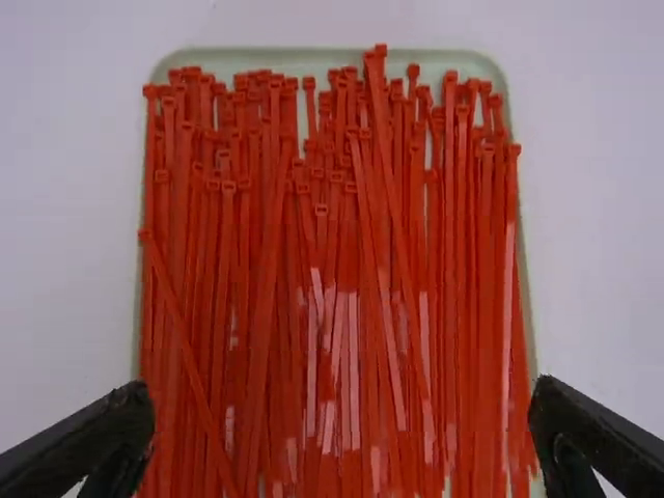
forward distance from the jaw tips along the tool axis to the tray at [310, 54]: 27.1 cm
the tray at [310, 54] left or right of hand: left
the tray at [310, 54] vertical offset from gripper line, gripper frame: up: 7.3 cm
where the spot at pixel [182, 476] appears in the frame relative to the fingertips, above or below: below
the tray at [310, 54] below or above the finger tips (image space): above
